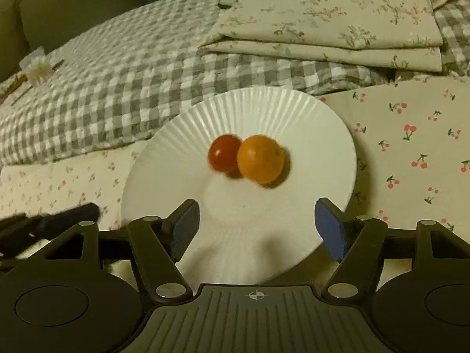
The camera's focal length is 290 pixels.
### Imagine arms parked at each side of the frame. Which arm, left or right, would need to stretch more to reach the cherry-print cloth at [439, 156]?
left

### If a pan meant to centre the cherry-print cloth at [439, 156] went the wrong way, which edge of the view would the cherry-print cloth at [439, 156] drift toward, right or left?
right

